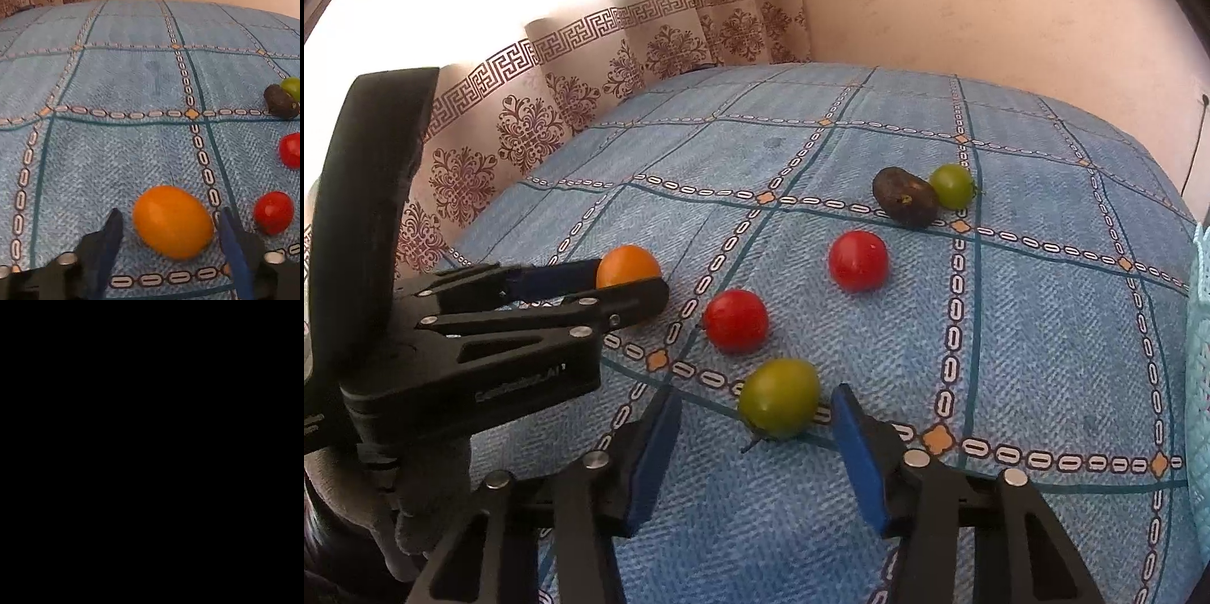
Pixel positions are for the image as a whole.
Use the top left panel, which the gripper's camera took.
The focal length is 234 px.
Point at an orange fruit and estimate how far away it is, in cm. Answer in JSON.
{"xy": [173, 222], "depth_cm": 10.7}
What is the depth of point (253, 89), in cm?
23.5
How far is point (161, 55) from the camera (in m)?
0.259
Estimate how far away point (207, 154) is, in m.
0.173
